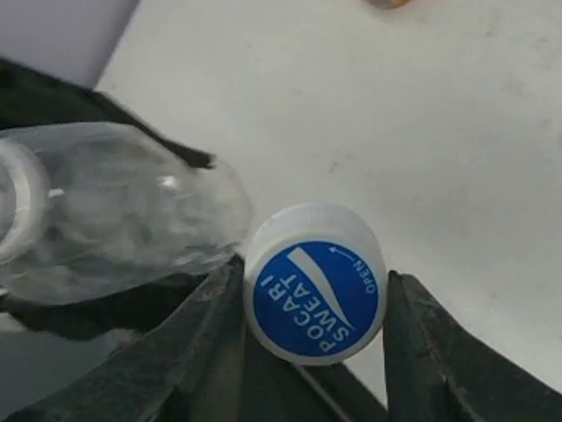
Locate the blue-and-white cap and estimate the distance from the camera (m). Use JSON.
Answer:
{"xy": [315, 307], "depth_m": 0.140}

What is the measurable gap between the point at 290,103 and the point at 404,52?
0.115m

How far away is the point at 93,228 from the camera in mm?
208

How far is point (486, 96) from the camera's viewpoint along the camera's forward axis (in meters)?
0.471

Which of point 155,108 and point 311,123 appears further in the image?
point 155,108

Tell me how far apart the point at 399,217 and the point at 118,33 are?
1.520ft

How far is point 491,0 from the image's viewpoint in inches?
19.02

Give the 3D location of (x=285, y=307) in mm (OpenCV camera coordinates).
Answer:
(1, 19, 141)

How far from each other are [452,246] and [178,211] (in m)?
0.268

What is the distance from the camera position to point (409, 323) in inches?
4.34

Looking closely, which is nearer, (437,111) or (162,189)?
(162,189)

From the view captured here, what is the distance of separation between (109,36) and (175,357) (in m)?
0.767

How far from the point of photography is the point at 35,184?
17.9 centimetres

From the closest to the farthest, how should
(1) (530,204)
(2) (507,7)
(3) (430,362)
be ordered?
1. (3) (430,362)
2. (1) (530,204)
3. (2) (507,7)

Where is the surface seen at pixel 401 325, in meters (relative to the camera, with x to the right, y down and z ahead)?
(0.020, 0.019, 0.116)

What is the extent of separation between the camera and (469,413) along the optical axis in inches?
2.90

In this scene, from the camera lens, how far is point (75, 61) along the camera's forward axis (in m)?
0.803

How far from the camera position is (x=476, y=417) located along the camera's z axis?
2.81 inches
